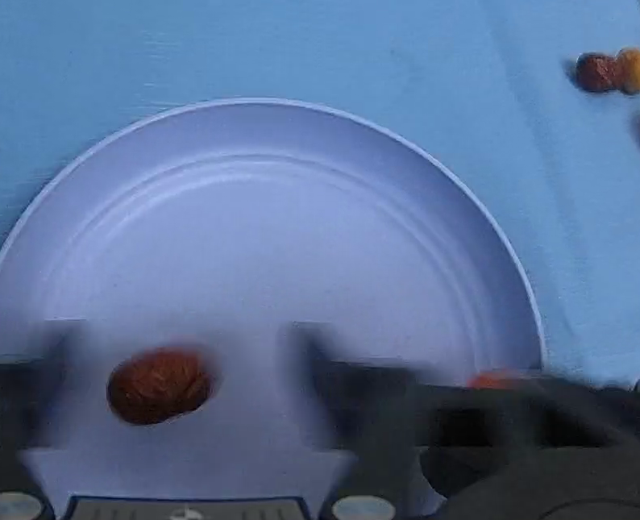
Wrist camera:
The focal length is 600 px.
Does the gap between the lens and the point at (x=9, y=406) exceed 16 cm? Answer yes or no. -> no
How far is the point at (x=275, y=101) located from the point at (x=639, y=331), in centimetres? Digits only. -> 20.3
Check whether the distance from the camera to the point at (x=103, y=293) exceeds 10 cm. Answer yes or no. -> yes
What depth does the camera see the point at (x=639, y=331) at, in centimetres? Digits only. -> 26.1
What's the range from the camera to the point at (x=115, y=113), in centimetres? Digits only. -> 24.0
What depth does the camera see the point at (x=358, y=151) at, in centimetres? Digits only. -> 23.7
